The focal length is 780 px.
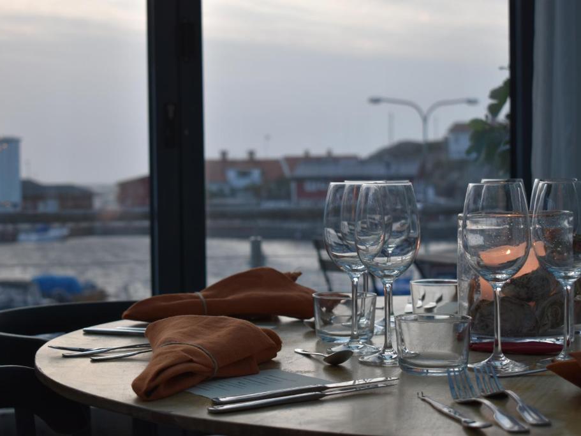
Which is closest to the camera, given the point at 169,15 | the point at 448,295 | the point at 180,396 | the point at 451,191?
the point at 180,396

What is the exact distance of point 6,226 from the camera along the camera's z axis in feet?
8.88

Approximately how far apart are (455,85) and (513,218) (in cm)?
218

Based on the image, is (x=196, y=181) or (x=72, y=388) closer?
(x=72, y=388)

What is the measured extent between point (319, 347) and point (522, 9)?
2217 millimetres

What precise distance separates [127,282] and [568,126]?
1666 millimetres

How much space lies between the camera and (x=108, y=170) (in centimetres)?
275

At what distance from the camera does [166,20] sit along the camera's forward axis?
2619 millimetres

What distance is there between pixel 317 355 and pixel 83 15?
196 cm

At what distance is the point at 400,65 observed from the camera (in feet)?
10.0

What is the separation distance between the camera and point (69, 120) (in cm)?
276

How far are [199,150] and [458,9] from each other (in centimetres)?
123

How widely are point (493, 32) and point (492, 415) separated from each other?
254cm

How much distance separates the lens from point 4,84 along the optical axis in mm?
2684

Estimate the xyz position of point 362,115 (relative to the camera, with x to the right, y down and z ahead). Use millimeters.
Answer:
(276, -394, 3008)

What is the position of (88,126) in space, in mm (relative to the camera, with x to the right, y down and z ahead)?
(-713, -325, 2778)

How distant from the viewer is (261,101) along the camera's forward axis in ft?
9.67

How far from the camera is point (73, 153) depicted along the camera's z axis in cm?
274

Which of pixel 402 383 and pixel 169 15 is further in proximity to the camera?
pixel 169 15

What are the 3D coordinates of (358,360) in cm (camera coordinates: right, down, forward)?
(10, 21, 114)

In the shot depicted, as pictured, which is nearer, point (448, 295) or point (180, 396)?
point (180, 396)

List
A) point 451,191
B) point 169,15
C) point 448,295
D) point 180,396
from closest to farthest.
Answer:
1. point 180,396
2. point 448,295
3. point 169,15
4. point 451,191

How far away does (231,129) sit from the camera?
283cm
